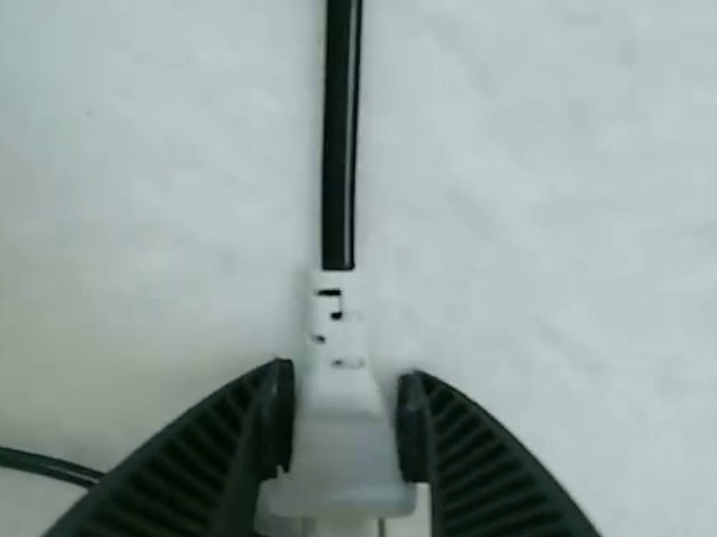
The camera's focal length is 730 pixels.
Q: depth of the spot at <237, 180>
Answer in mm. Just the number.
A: 133
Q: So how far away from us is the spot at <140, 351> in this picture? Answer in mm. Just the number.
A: 142
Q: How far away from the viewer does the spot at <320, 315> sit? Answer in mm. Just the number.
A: 137
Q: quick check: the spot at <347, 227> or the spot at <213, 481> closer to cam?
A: spot at <213, 481>
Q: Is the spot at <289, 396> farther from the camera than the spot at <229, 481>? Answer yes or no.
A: yes
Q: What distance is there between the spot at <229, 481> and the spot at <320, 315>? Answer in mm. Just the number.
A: 41
